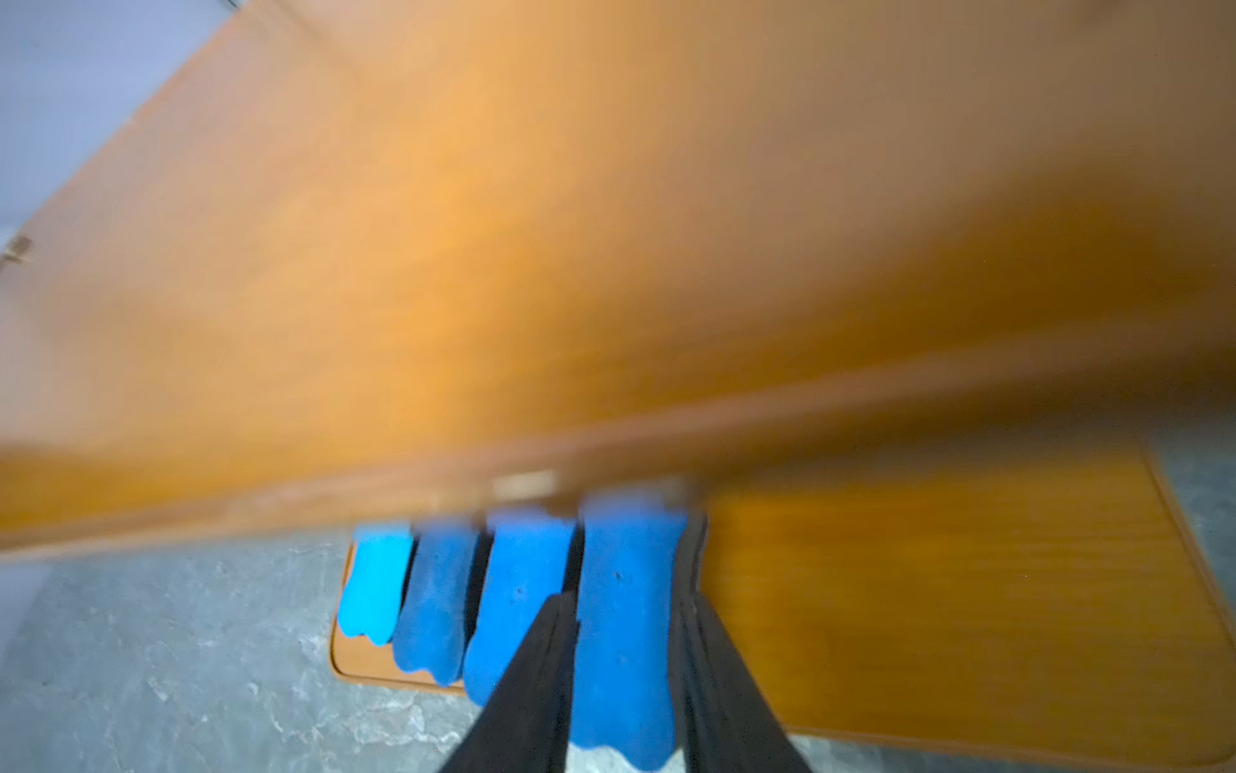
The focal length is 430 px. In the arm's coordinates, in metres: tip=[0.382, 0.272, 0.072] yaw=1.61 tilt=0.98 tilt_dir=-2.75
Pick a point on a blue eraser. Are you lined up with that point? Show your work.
Blue eraser: at (625, 636)
Going straight down, the gripper lands at: (674, 617)
Gap right in the picture ≈ -0.013 m
Gap up in the picture ≈ -0.004 m
Picture right, in the arm's axes = (cos(yaw), sin(yaw)) = (cos(1.61), sin(1.61)) = (-0.039, 0.999)
Picture up, in the arm's axes = (-sin(yaw), cos(yaw)) = (-0.999, -0.039)
Move = gap right × picture right + gap up × picture up = -0.013 × (-0.039, 0.999) + (-0.004) × (-0.999, -0.039) = (0.005, -0.013) m
Target = tip + move = (0.382, 0.272) + (0.005, -0.013) = (0.387, 0.259) m
Distance to move = √(0.005² + (-0.013)²) = 0.014 m
Lined up (within 0.02 m)? 0.014 < 0.02, so yes
